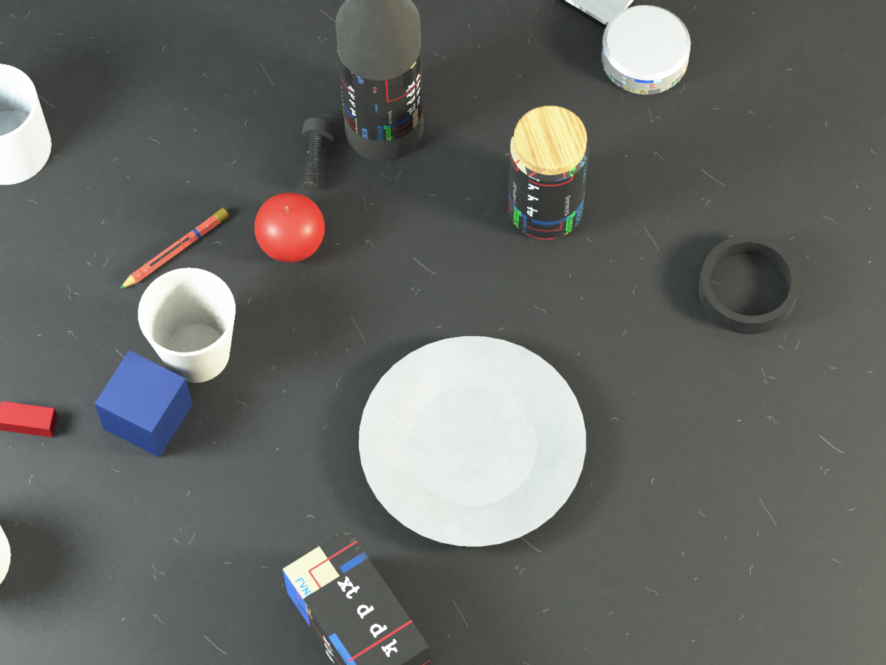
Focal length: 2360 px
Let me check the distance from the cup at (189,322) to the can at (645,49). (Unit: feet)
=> 1.7ft
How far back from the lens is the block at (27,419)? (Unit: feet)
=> 7.0ft
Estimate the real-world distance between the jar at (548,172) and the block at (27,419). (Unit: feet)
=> 1.7ft
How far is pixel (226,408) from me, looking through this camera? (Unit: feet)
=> 7.1ft
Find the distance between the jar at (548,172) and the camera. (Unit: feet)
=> 6.9ft
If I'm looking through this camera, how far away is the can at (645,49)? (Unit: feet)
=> 7.5ft
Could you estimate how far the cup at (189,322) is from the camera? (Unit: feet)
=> 7.2ft
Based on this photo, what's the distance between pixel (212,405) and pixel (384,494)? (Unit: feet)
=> 0.6ft
